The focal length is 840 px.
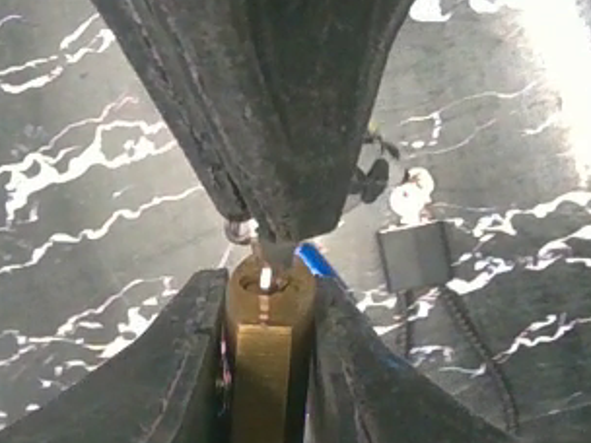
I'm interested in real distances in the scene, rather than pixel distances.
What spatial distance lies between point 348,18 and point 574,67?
349mm

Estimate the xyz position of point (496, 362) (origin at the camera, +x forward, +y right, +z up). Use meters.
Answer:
(0.434, 0.102, -0.071)

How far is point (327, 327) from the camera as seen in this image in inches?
4.50

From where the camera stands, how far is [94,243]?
461mm

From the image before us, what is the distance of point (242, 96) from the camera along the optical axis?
0.092 meters

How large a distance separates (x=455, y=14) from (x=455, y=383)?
0.620 feet

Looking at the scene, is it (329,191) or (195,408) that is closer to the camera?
(195,408)

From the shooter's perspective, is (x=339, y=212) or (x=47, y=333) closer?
(x=339, y=212)

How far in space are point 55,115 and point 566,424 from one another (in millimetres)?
315

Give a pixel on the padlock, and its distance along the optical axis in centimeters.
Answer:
(265,393), 11.2 centimeters

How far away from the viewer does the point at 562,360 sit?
430 millimetres

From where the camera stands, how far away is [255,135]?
3.81 inches

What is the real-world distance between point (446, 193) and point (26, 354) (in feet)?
0.812

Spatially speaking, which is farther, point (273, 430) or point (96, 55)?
point (96, 55)

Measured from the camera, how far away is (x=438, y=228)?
1.416 feet

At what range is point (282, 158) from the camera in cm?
10.1

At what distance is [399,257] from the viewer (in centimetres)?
43.5

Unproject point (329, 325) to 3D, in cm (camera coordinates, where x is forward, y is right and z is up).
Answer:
(11.5, 0.5, -1.4)
